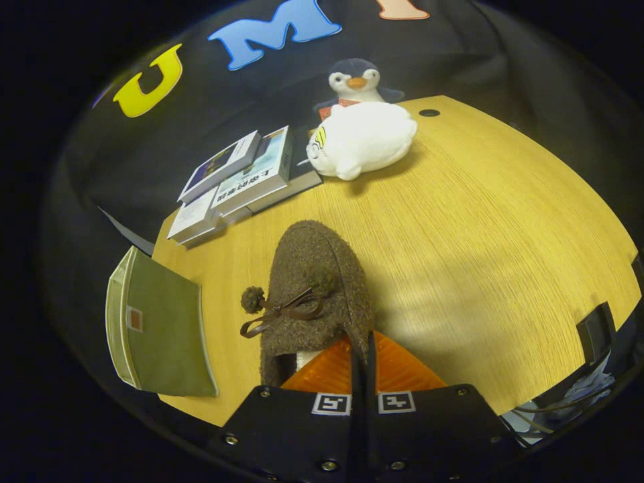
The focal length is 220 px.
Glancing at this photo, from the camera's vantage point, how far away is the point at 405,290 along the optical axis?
0.742ft

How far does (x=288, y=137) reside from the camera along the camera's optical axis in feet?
1.524

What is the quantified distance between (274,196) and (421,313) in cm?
33.2

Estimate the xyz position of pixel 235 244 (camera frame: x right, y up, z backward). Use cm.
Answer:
(-17.0, -0.5, -40.6)

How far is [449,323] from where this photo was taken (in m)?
0.184

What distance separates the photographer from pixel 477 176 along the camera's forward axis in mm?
259

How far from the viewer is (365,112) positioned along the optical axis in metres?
0.295

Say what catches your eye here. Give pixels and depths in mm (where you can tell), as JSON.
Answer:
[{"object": "wooden worktop", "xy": [499, 235], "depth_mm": 203}, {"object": "brown fuzzy shoe", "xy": [314, 295], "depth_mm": 141}, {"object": "penguin plush", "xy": [356, 81]}, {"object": "green storage box", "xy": [160, 328]}, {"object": "white plush toy", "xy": [361, 139], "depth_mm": 295}]

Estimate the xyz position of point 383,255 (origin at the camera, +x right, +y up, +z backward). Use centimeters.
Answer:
(7.5, -1.9, -26.3)

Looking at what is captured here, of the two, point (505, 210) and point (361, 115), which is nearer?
point (505, 210)

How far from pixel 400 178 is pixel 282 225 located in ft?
0.707

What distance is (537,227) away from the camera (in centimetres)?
17.8

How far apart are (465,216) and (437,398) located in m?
0.256

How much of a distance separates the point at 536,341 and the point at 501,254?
128 mm

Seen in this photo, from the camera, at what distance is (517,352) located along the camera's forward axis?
0.419 ft

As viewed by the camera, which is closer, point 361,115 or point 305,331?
point 305,331

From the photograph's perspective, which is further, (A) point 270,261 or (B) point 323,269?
(A) point 270,261

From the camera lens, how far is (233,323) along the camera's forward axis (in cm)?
31.1
